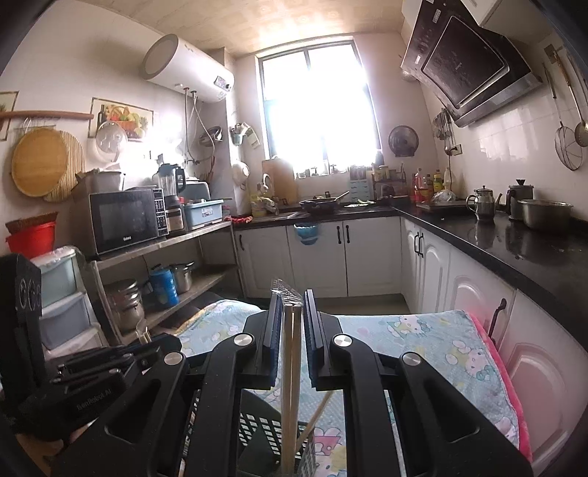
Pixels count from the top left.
- Please estimate how far the spot at pixel (456, 203) lies from the microwave seen at (125, 220).
- about 1.70 m
- Checking: how far is the microwave seen at (125, 220) from my camera right now?
- about 0.83 m
- how far away is the spot at pixel (246, 57) from the camera in this shot
- about 1.94 m
- Next, the distance between the spot at pixel (402, 92) and the spot at pixel (246, 57).
- about 1.78 m
